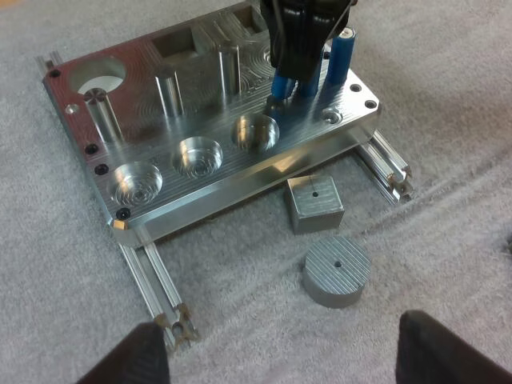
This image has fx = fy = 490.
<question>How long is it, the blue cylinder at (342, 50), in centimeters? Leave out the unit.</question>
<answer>4.9</answer>
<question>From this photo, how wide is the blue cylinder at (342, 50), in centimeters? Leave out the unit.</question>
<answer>1.7</answer>
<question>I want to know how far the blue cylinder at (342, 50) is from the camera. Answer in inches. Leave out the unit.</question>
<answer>15.6</answer>
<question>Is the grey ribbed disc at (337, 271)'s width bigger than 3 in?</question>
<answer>no</answer>
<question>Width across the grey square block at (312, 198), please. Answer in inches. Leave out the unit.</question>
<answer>1.7</answer>
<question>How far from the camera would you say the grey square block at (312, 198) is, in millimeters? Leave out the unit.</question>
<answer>398</answer>
